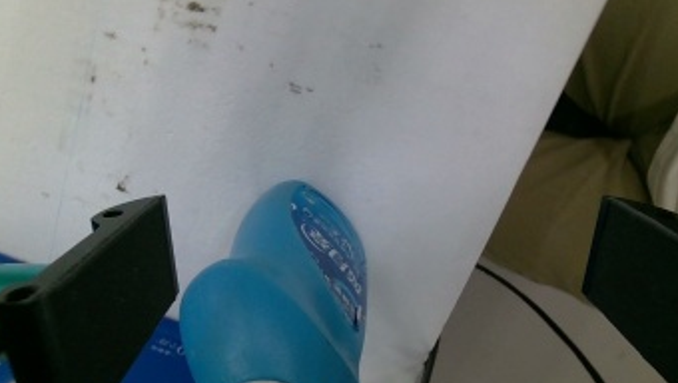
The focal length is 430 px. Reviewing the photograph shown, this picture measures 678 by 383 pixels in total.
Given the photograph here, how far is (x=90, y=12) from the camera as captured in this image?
0.283 metres

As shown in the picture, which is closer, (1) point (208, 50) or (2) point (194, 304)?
(2) point (194, 304)

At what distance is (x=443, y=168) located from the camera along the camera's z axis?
298 mm

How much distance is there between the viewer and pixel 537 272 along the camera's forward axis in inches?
17.68

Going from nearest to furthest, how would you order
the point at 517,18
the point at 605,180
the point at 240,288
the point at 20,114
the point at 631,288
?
1. the point at 631,288
2. the point at 240,288
3. the point at 517,18
4. the point at 20,114
5. the point at 605,180

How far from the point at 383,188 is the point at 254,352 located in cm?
17.9

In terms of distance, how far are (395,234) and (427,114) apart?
0.086 metres

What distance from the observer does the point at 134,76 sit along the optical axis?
0.292 m

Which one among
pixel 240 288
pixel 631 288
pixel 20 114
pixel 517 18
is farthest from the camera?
pixel 20 114

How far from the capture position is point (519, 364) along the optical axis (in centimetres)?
90.0

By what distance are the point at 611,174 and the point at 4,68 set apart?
1.766 feet

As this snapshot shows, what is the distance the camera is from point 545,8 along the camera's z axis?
27.3 centimetres

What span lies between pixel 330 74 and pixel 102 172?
17.6cm

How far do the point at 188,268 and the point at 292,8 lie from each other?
198mm

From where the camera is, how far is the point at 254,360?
0.470 feet

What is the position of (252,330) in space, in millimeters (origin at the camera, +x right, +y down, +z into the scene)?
(-30, 48, 148)

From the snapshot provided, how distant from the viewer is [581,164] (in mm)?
448

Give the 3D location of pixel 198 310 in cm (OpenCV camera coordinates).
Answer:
(-5.1, 4.3, 15.7)

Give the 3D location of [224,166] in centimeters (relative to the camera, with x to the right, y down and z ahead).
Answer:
(-8.0, -1.7, 30.4)

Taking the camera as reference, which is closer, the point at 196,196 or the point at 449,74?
the point at 449,74

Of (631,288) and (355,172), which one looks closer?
(631,288)

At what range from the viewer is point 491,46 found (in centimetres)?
27.9

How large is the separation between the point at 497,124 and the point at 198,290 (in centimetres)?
22.0
